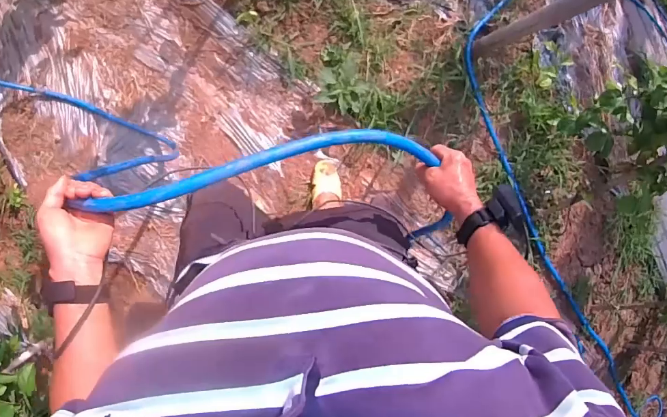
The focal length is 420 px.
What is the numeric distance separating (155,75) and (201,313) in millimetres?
1219

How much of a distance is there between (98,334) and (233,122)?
3.362 ft

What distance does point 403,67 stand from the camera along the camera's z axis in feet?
4.701

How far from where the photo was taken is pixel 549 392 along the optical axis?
236 millimetres

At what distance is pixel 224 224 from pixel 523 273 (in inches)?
18.82

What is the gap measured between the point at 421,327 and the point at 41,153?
141.8 centimetres

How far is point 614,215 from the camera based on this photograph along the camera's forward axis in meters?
1.522

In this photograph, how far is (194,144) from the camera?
1.292 metres

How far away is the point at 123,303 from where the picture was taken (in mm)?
1277

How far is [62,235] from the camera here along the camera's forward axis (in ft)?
1.311

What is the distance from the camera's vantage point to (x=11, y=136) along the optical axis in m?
1.157

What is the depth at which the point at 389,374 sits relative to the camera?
0.766 ft

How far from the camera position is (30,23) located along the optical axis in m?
1.149

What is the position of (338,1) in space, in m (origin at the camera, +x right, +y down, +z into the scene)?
(0.039, -0.712, 1.346)

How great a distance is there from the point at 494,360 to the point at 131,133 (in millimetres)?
1310

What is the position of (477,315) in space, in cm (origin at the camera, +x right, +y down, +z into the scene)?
(18.2, 13.7, 49.6)

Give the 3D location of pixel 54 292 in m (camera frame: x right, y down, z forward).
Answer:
(-0.299, 0.108, 0.389)

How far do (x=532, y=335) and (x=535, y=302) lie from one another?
12.1 centimetres
